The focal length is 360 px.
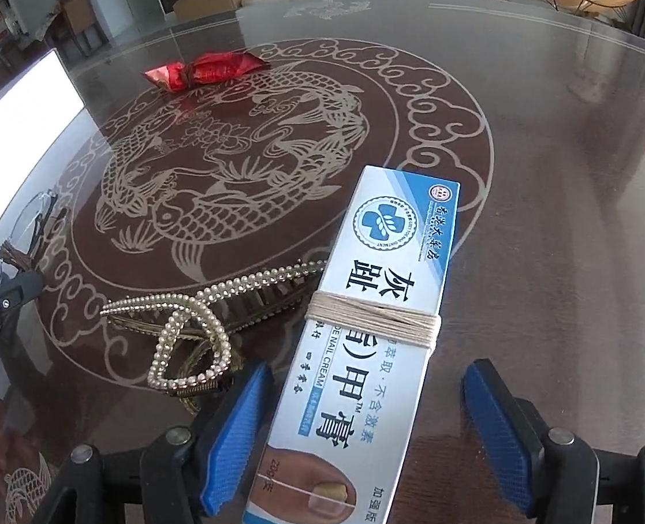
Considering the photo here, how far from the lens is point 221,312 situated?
0.155 meters

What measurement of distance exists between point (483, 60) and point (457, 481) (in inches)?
12.99

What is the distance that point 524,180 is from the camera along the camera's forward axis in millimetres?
183

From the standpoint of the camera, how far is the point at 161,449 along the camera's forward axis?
0.233 feet

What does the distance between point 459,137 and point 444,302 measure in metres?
0.122

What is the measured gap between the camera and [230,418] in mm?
87

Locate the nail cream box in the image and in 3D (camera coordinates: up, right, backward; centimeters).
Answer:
(360, 367), at (-3.2, 1.1, -10.4)

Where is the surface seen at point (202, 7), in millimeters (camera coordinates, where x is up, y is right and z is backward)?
(2085, -1055, -2268)

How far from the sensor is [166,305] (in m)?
0.143

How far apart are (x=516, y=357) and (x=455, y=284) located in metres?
0.045

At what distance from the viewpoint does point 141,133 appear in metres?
0.305

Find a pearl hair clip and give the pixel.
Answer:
(198, 321)

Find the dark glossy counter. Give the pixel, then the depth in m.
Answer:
(591,222), 0.159 m

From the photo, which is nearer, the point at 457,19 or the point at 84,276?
the point at 84,276

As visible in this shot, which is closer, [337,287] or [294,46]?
[337,287]

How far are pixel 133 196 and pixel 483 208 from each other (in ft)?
0.808

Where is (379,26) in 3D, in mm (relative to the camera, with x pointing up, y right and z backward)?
(273, 57, -342)

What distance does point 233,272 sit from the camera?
7.37 inches

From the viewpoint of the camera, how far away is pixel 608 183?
0.171 meters
